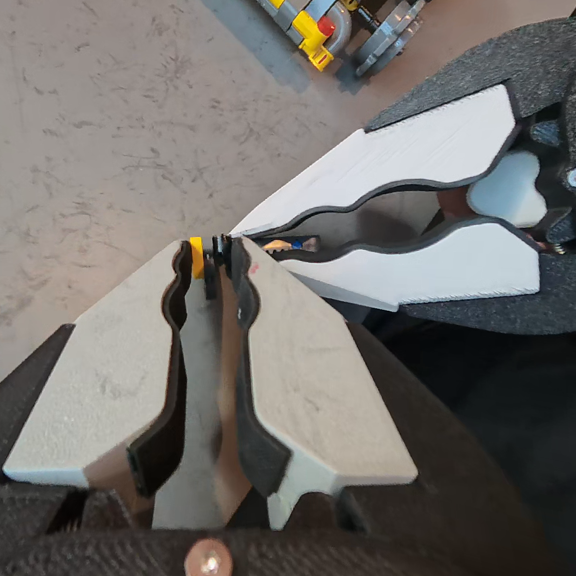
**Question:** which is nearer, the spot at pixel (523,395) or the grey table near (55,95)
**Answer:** the grey table near (55,95)

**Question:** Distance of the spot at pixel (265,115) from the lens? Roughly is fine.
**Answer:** Approximately 19 cm.

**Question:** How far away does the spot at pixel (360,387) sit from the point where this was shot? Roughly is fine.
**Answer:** I'd estimate 8 cm.

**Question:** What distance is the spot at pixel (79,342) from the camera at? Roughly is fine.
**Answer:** Roughly 8 cm.

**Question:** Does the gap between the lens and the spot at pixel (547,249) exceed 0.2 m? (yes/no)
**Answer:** no

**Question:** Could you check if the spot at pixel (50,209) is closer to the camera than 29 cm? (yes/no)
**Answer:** yes

